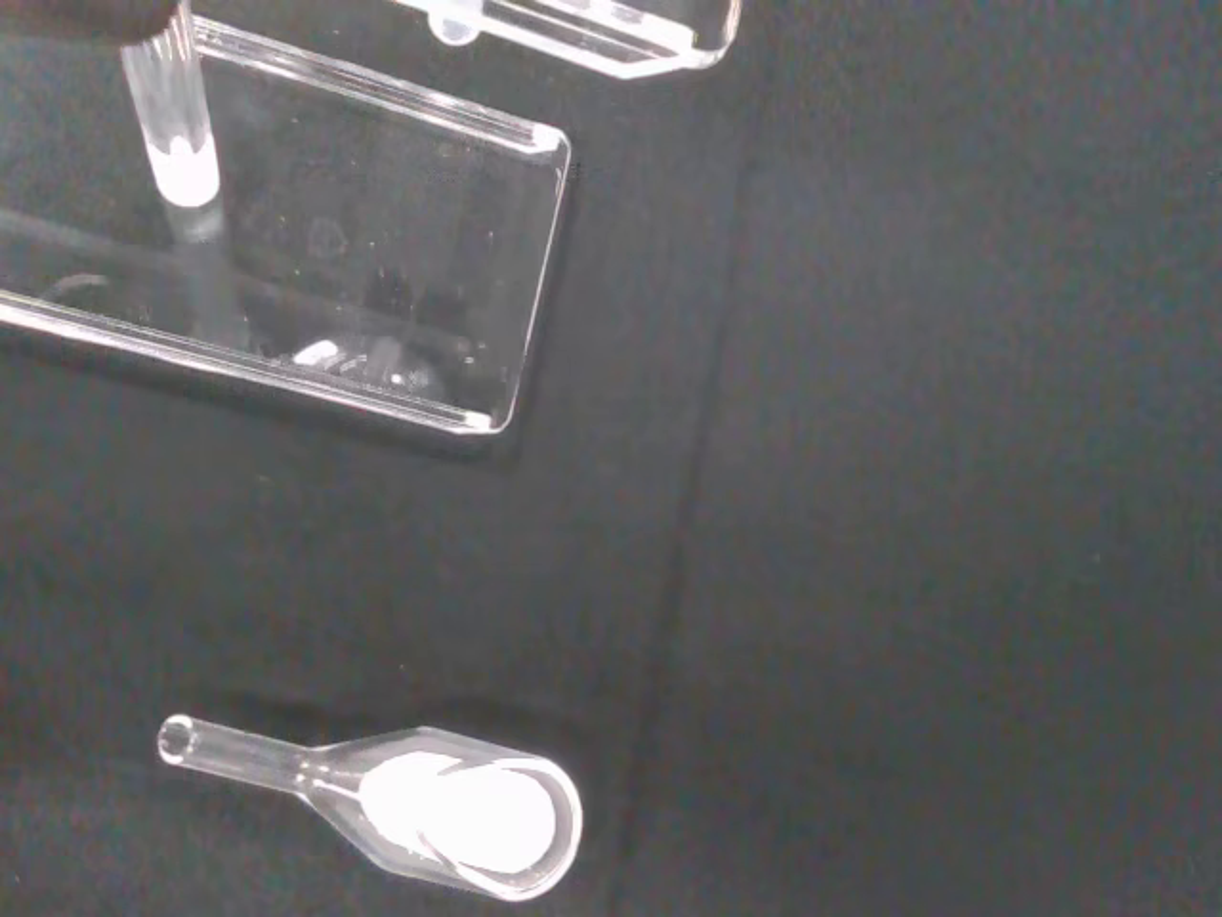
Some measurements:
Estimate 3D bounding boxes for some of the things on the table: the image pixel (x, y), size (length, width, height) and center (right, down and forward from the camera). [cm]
clear glass weighing funnel: [442, 807], [10.6, 3.5, 1.9], [-6.0, 8.4, 29.5] cm

